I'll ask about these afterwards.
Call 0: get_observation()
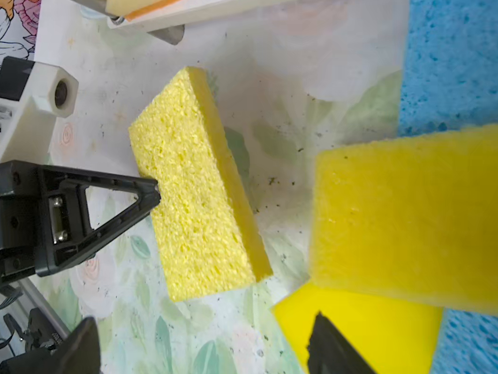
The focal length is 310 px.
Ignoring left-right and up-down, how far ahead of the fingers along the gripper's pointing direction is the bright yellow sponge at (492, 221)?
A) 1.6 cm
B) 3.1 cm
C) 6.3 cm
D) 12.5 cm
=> B) 3.1 cm
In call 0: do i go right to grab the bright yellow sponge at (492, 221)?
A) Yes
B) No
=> A) Yes
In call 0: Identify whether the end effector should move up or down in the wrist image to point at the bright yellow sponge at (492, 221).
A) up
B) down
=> A) up
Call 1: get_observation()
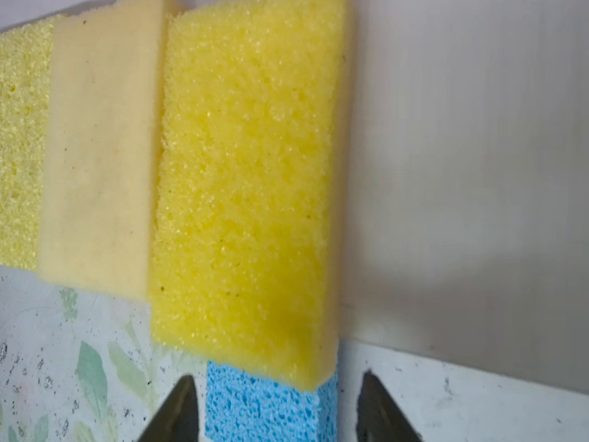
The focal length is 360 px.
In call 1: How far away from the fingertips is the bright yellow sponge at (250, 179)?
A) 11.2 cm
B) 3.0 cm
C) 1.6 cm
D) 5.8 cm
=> D) 5.8 cm
